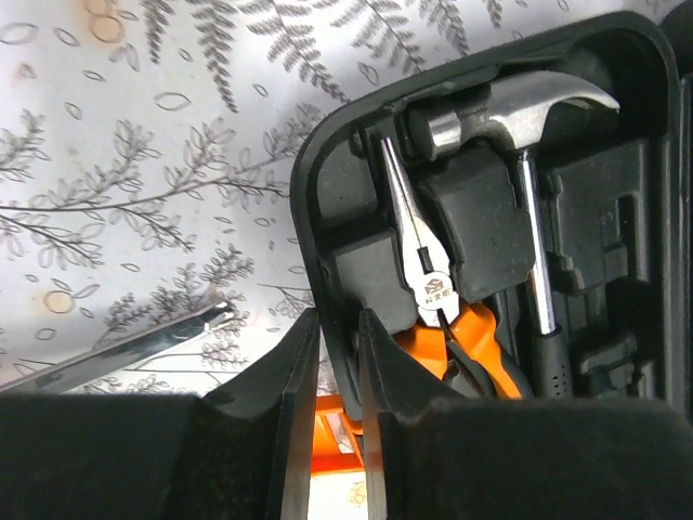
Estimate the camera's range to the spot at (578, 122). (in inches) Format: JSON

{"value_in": 6}

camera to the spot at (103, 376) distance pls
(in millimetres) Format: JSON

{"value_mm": 161}

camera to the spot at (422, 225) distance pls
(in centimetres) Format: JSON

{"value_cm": 15}

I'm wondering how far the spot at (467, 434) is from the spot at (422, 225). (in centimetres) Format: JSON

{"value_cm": 12}

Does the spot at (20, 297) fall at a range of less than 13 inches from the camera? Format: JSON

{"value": true}

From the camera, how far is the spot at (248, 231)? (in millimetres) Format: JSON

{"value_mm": 158}

